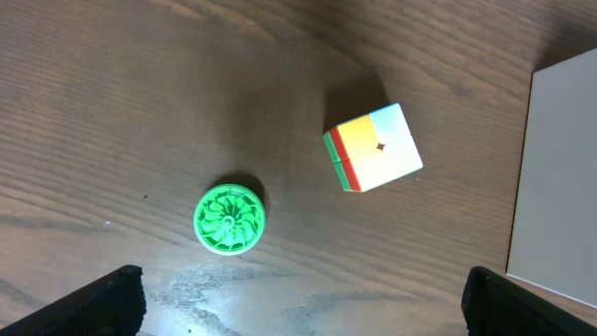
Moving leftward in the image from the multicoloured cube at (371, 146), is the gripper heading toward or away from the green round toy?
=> toward
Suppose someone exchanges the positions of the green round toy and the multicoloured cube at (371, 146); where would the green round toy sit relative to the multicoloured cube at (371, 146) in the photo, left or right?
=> right
